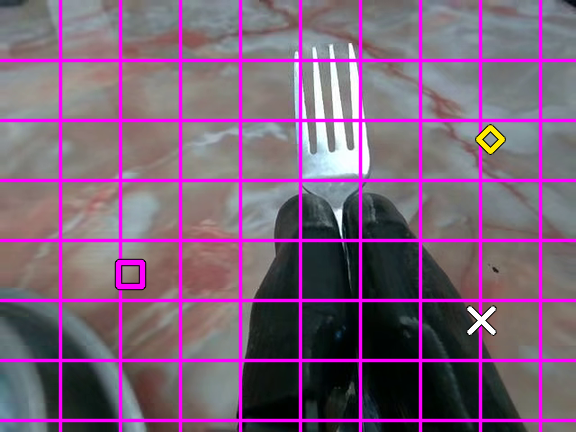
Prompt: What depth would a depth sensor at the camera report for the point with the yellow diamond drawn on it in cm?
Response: 23.4 cm.

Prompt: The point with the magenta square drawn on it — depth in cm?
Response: 17.1 cm from the camera.

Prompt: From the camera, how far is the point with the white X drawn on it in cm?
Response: Looks like 15.0 cm.

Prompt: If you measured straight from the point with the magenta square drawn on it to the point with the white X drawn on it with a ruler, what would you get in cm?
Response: Approximately 16.0 cm.

